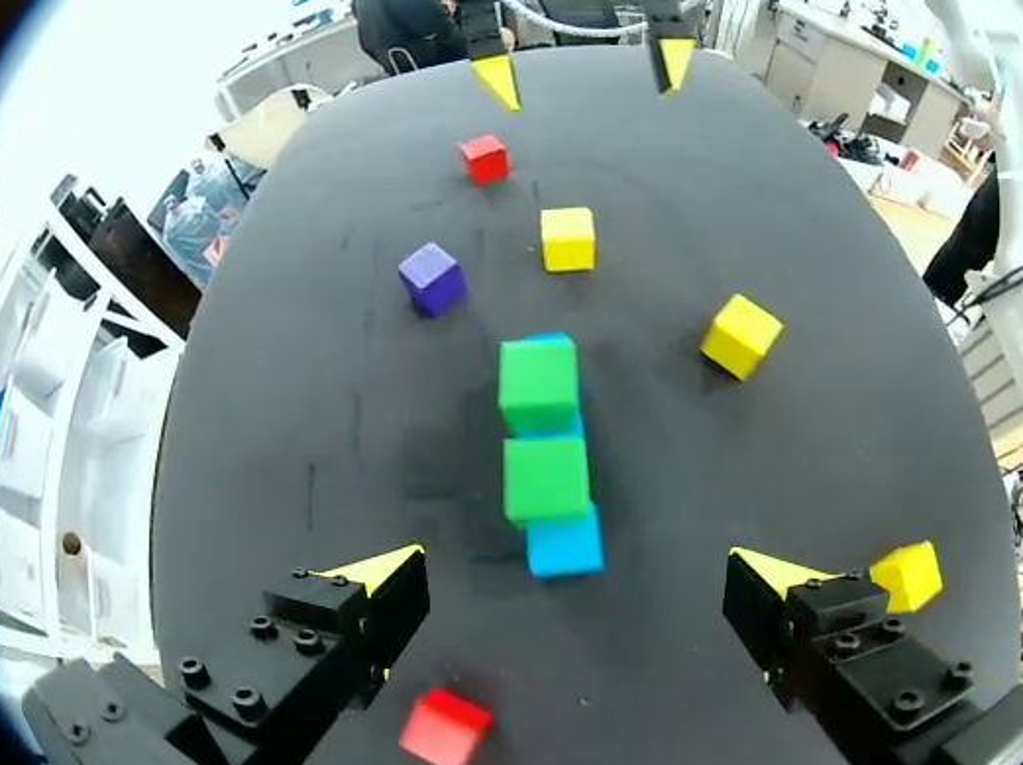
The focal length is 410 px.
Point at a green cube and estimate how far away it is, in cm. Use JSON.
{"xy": [544, 471], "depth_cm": 15.0}
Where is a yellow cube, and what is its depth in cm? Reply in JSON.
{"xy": [745, 330], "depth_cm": 20.7}
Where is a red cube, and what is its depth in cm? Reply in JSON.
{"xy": [448, 726], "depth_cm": 13.3}
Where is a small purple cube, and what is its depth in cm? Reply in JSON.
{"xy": [430, 275], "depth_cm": 22.8}
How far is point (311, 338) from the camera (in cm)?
24.9
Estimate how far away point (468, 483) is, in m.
0.208
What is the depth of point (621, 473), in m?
0.210
